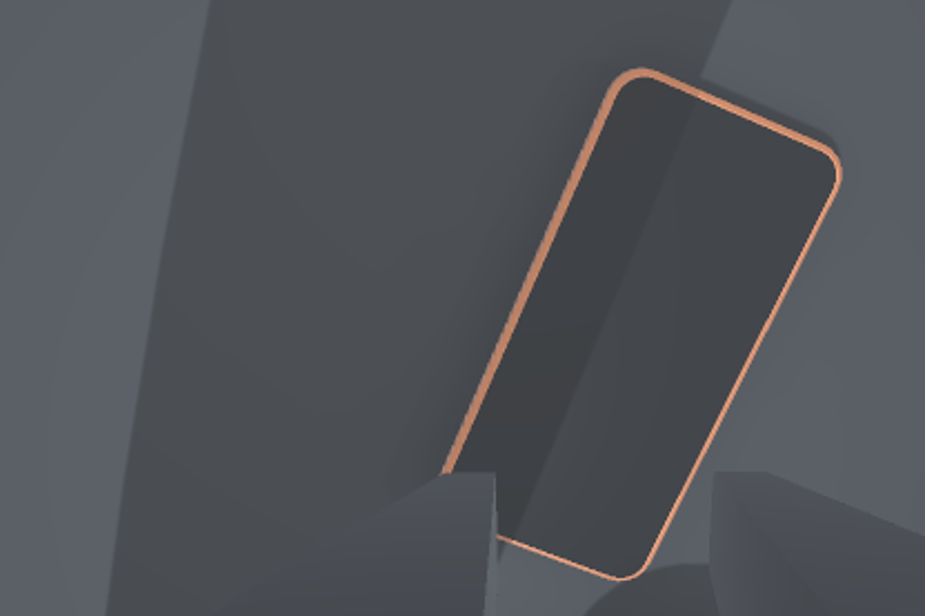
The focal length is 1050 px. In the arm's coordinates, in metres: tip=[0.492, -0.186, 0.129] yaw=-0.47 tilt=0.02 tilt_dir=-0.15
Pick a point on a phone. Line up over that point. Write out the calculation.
Phone: pixel (641, 319)
Going straight down, the gripper lands at: (536, 216)
Gap right in the picture ≈ 0.030 m
Gap up in the picture ≈ -0.028 m
Picture right, in the arm's axes = (cos(yaw), sin(yaw)) = (cos(-0.47), sin(-0.47)) = (0.892, -0.453)
Picture up, in the arm's axes = (-sin(yaw), cos(yaw)) = (0.453, 0.892)
Move = gap right · picture right + gap up · picture up = 0.030 · (0.892, -0.453) + (-0.028) · (0.453, 0.892) = (0.014, -0.039) m
New position = tip + move = (0.492, -0.186) + (0.014, -0.039) = (0.506, -0.225) m
Length of the move = √(0.014² + (-0.039)²) = 0.041 m
Lined up to begin with (within 0.02 m)? 0.041 ≥ 0.02, so no
